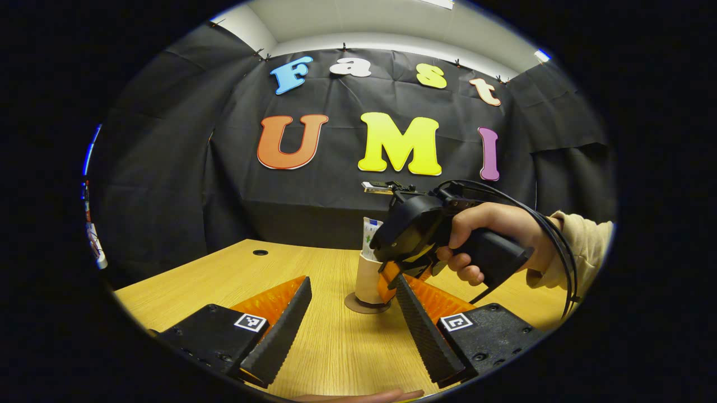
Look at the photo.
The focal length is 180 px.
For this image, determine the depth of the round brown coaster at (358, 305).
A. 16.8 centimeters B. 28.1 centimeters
B.
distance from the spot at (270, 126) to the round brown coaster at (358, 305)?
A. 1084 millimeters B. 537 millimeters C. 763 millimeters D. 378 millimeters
C.
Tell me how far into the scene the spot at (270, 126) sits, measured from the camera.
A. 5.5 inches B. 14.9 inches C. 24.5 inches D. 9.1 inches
C.
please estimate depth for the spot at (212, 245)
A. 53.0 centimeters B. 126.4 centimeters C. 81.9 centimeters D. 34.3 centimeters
A.
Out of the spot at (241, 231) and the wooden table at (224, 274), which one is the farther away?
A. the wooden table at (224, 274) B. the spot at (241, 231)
B.
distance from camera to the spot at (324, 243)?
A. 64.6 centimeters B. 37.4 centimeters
A.
